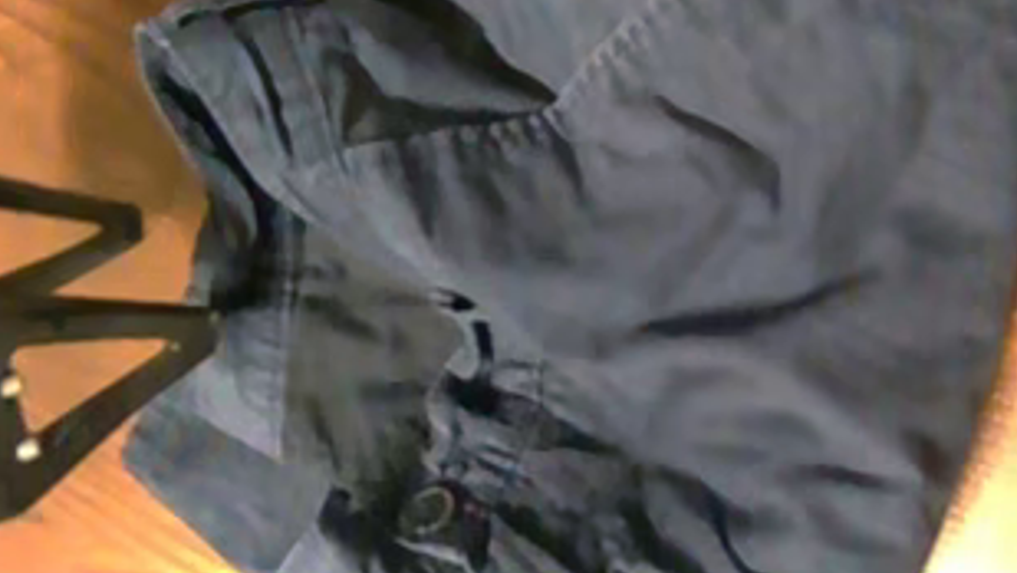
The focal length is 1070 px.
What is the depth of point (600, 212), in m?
0.283
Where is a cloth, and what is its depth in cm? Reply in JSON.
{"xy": [607, 107], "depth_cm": 27.9}
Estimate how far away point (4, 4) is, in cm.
44.3
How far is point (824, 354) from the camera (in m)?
0.278
